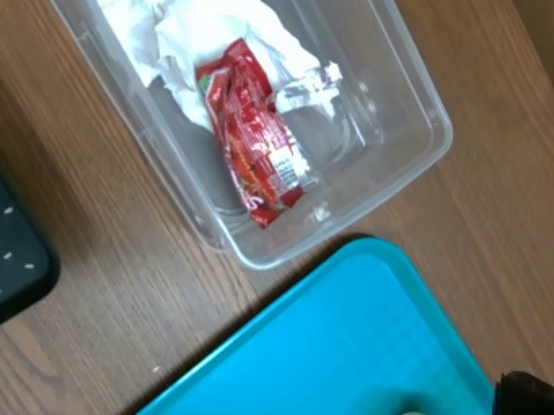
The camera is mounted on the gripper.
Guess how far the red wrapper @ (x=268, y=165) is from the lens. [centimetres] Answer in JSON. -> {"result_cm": 39.7}
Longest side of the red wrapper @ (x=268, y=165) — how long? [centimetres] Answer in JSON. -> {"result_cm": 12.2}
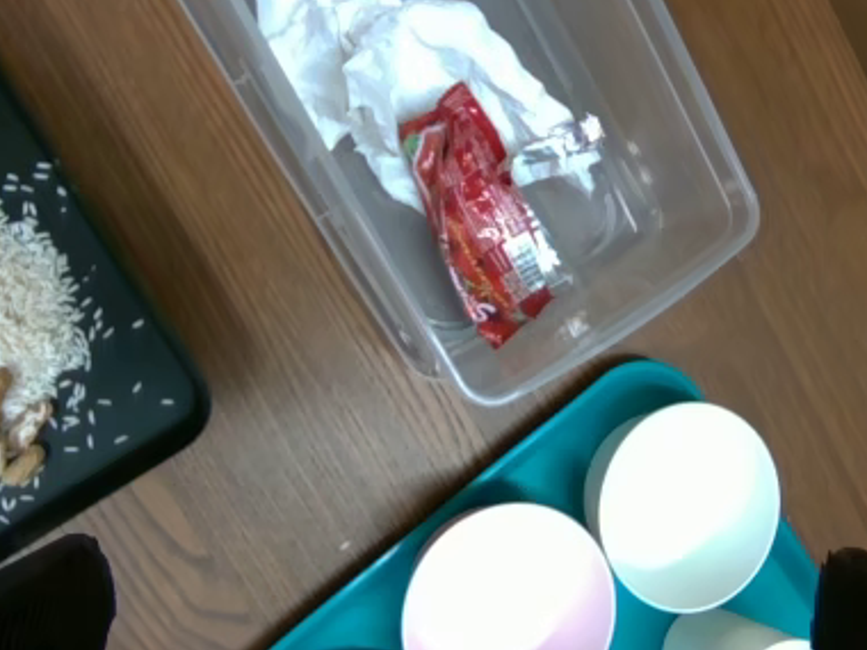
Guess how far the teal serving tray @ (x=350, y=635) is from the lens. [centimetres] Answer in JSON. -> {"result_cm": 41.4}
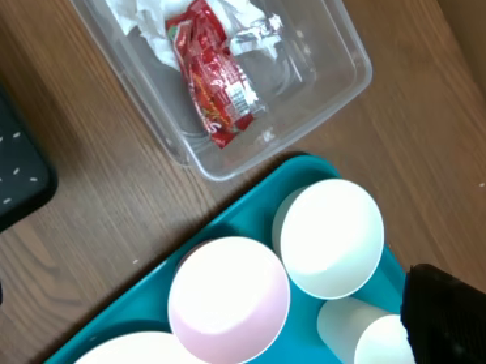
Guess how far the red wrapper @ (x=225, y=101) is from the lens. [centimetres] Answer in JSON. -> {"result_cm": 41.3}
